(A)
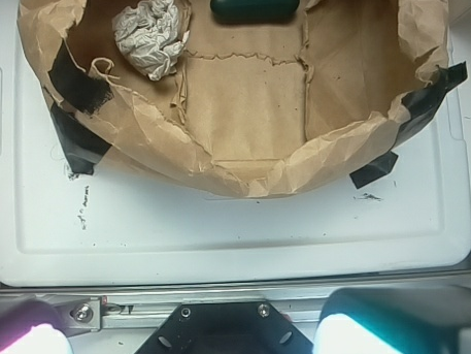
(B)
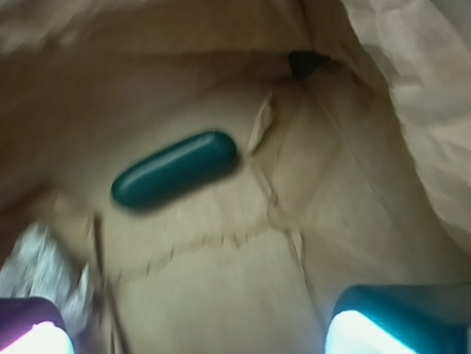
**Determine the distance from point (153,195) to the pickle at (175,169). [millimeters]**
20 millimeters

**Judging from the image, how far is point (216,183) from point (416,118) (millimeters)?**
117 millimeters

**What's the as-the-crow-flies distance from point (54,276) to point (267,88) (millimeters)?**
152 millimeters

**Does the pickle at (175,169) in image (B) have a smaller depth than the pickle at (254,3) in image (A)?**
Yes

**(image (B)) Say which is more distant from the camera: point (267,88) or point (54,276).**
Point (267,88)

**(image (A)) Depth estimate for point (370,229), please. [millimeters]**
298 millimeters

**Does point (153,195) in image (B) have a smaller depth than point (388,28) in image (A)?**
Yes

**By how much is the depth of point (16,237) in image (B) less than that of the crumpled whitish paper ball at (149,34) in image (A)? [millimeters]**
70 millimeters

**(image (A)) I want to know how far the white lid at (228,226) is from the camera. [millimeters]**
282 millimeters

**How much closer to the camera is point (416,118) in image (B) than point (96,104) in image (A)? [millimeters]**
71 millimeters

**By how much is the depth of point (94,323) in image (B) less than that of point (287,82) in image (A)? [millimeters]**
136 millimeters

